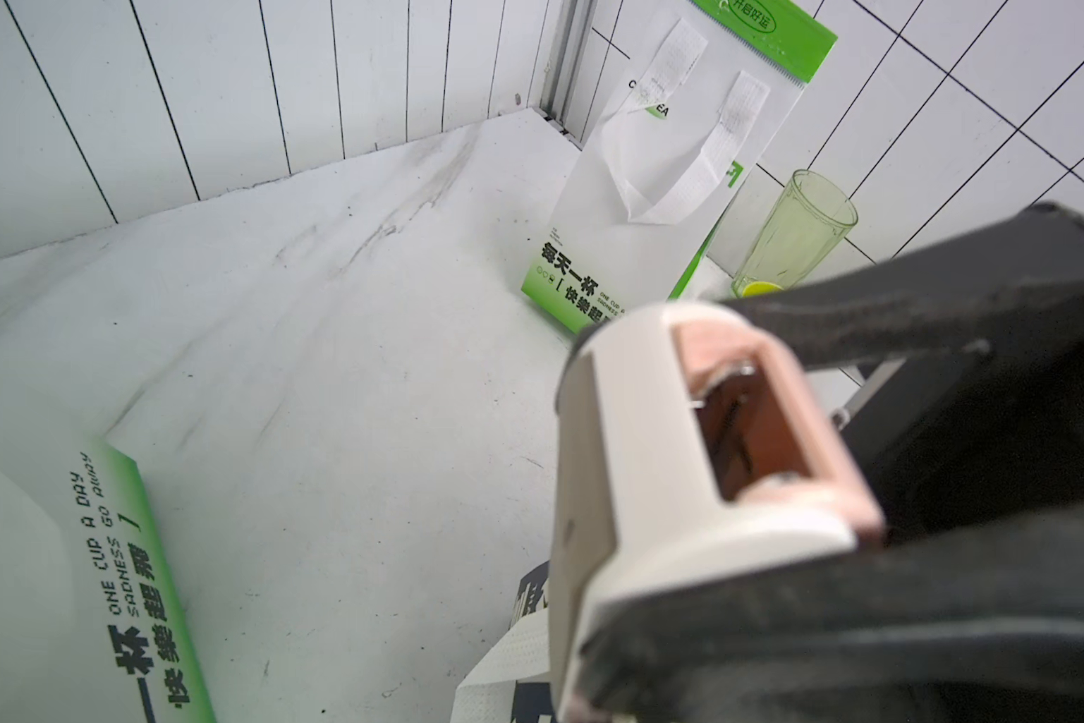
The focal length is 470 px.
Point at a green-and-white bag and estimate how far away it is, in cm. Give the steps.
Position in the image: (704, 98)
Edge pixels: (601, 116), (732, 196)
Size in pixels = sqrt((732 - 601)^2 + (196 - 116)^2) = 153 px
Actual size ≈ 11.7 cm
Depth = focal length * actual size / size in pixels = 470 * 11.7 / 153 = 35.9 cm
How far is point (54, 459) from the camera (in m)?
0.196
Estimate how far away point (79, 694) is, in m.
0.154
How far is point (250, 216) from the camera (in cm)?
38.1
